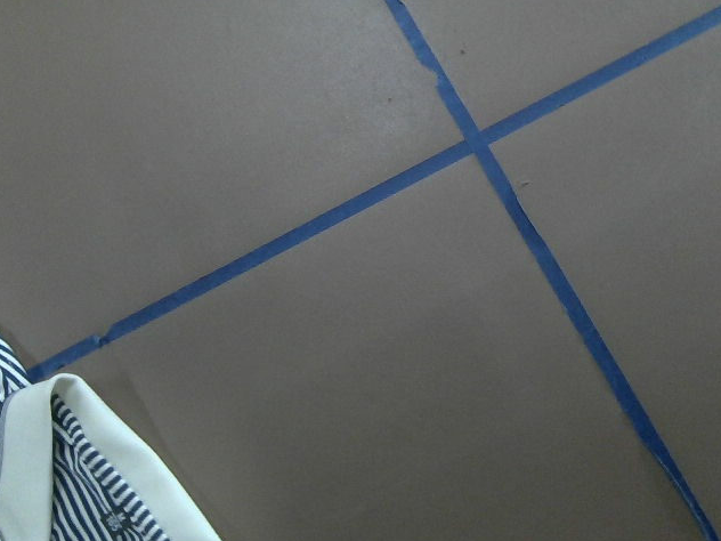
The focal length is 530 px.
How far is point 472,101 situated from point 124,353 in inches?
10.58

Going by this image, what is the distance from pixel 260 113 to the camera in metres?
0.347

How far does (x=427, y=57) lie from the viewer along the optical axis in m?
0.338

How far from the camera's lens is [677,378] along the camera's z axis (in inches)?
11.34

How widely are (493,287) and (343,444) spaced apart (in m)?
0.126

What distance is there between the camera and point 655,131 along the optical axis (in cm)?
31.2

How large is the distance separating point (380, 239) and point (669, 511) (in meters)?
0.215

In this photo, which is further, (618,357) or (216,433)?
(216,433)

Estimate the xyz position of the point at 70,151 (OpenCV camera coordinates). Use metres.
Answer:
(-0.199, -0.082, 0.360)

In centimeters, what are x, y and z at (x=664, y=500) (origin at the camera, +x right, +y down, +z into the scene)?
(16.1, 12.2, 27.9)

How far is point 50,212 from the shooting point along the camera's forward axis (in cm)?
35.4

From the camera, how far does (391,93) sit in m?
0.338

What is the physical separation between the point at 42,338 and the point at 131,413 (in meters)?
0.079

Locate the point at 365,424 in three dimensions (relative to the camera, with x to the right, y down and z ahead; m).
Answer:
(0.003, 0.088, 0.304)

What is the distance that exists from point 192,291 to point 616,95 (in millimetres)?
287

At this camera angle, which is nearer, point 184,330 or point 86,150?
point 184,330

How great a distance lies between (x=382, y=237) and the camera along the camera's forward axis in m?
0.322

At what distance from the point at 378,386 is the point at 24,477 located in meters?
0.214

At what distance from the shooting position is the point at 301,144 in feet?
1.114

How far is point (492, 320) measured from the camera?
30.5 centimetres

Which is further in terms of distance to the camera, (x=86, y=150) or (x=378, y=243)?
(x=86, y=150)
